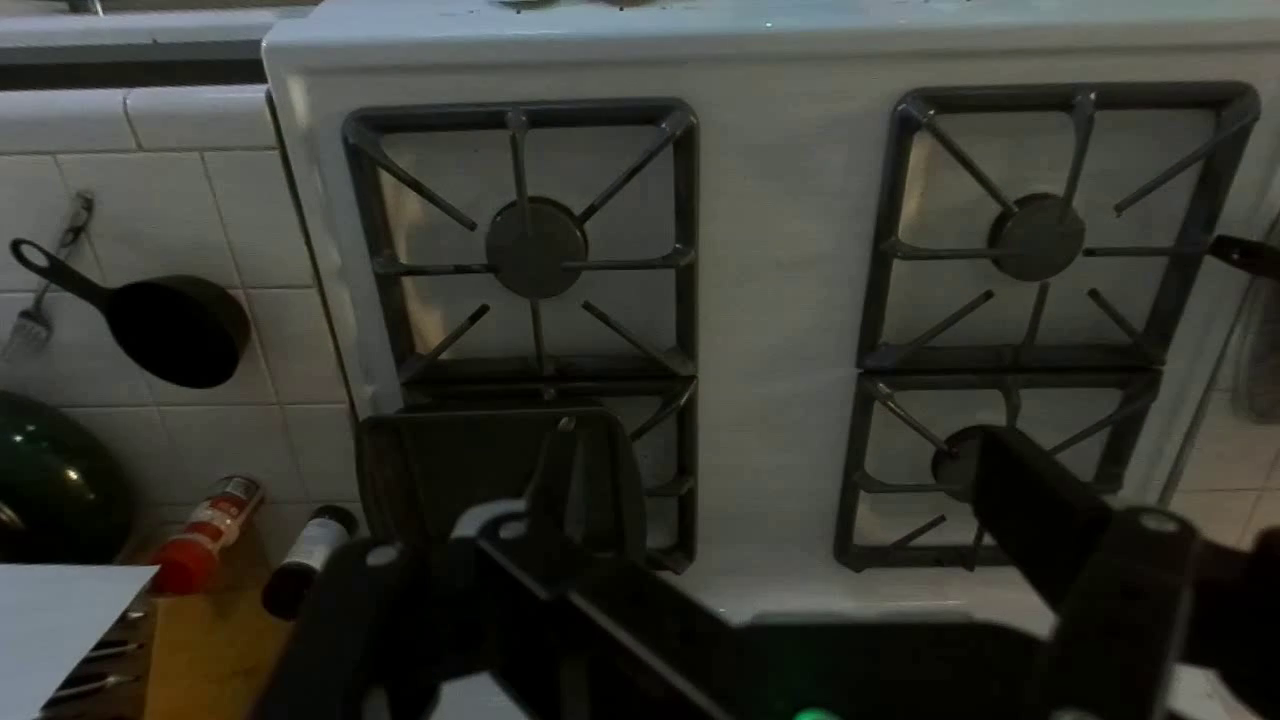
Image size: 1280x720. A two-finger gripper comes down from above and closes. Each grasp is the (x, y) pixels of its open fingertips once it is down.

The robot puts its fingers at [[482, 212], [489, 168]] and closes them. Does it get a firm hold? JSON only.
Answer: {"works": false, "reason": "finger_hits_object"}

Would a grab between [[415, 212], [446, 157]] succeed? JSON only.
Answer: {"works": true}

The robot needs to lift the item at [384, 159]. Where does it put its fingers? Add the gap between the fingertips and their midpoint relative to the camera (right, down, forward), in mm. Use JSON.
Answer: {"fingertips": [[413, 202], [437, 160]], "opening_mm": 40, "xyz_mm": [-168, -140, 560]}

